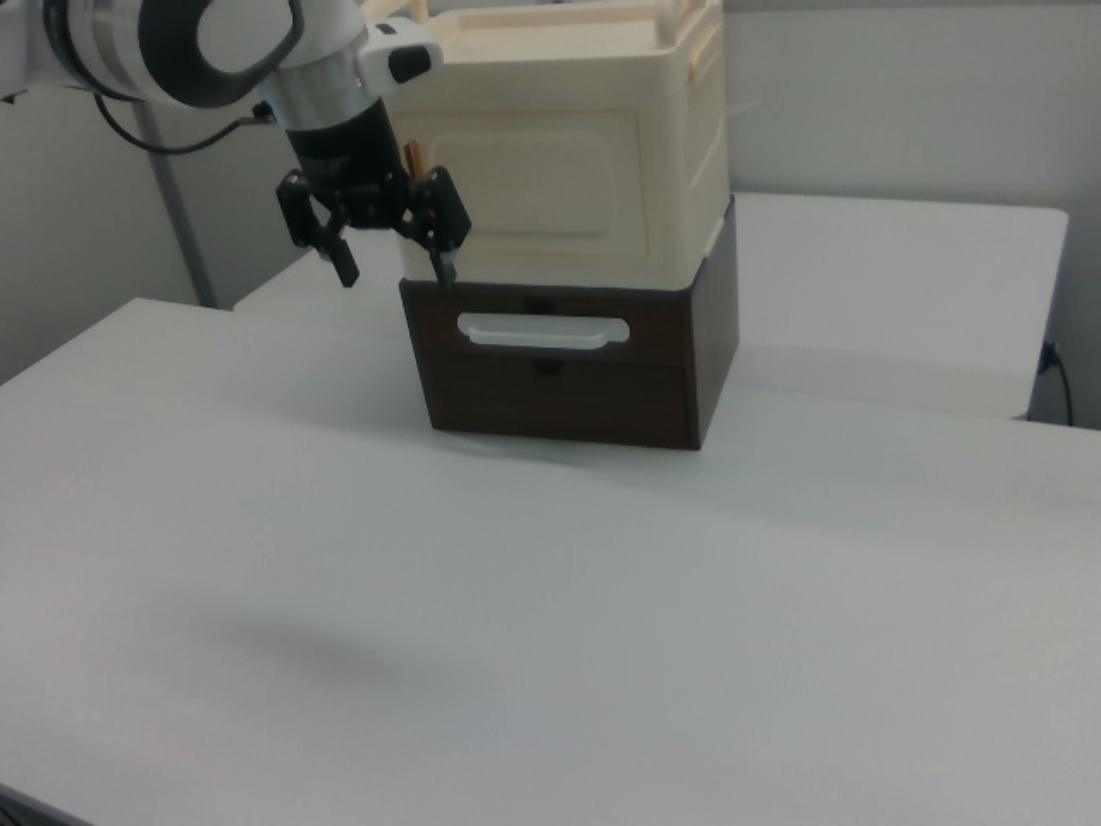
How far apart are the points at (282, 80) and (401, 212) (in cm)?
14.3
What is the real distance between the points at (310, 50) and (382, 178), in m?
0.119
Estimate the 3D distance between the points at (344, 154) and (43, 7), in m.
0.209
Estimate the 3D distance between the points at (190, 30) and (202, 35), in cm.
0.7
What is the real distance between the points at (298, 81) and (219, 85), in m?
0.085
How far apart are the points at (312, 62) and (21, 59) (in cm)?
17.9
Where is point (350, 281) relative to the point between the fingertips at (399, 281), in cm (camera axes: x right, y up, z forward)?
-4.4, 0.1, 0.7
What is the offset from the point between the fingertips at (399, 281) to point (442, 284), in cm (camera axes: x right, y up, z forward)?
3.9, -0.6, -2.6
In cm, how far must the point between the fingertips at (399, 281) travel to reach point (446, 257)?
6.3
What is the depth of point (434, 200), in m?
0.795
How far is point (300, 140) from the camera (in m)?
0.758
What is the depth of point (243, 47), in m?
0.635
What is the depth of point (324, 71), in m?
0.711
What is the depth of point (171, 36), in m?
0.608
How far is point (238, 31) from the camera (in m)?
0.629
